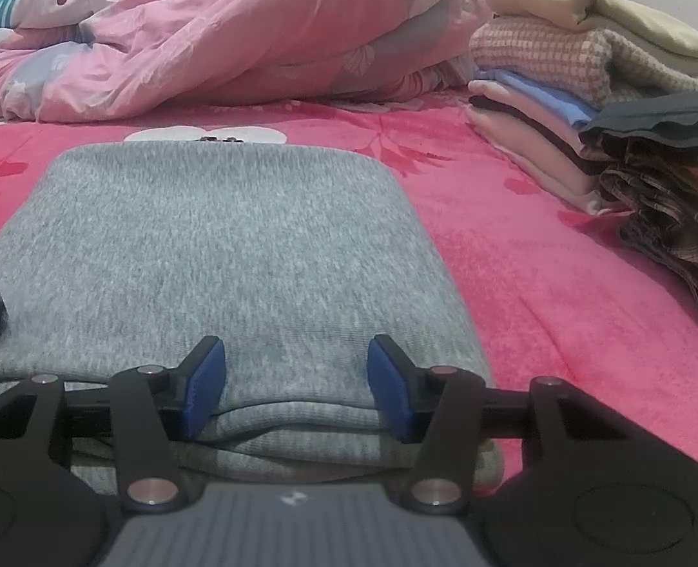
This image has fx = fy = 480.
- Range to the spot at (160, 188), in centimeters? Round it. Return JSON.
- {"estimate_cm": 22}
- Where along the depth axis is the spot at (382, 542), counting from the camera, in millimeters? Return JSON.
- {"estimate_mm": 52}
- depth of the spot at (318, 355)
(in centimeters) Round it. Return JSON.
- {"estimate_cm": 15}
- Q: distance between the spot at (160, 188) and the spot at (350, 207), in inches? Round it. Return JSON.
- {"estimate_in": 4}
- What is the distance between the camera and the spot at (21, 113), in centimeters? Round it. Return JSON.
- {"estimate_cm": 60}
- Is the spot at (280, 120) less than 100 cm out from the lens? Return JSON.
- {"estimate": true}
